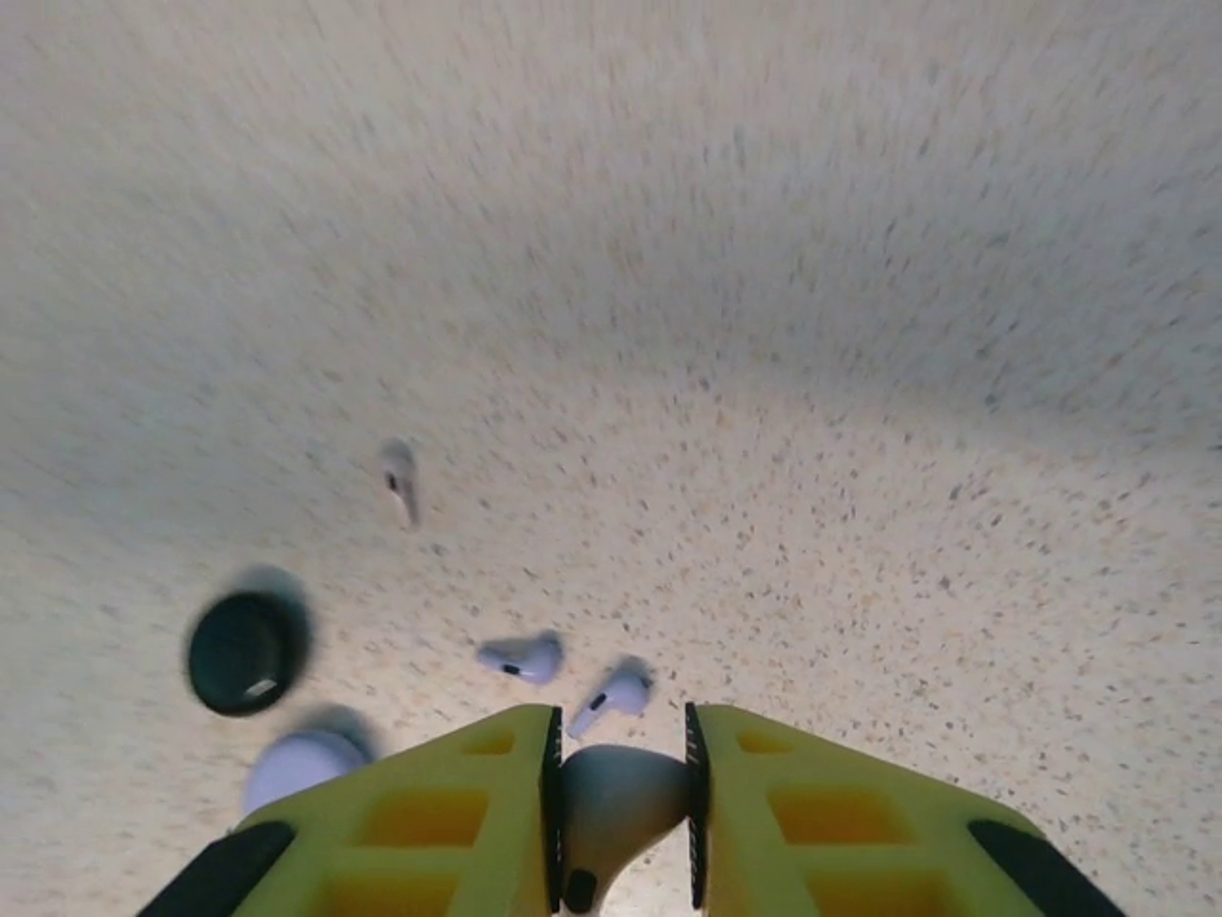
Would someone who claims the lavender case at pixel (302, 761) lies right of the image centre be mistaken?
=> yes
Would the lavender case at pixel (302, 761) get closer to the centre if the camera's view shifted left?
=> yes
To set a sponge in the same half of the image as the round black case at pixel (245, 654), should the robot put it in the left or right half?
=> left
